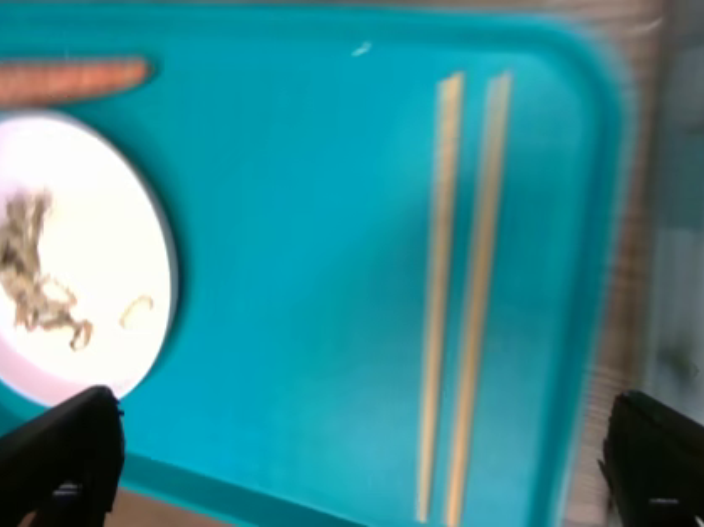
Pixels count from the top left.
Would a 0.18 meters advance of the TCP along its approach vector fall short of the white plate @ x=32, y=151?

Yes

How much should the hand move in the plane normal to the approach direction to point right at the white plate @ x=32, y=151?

Aligning the claw with the white plate @ x=32, y=151 in the tool frame takes 0.21 meters left and 0.03 meters down.

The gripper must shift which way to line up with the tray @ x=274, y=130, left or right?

Aligning the TCP with the tray requires a shift to the left.

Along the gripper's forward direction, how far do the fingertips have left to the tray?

Moving straight along its axis, the tool tip reaches the level of the tray after 0.22 meters.

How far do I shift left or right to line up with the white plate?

The arm's lateral step to align the jaws with the white plate is 0.21 meters left.

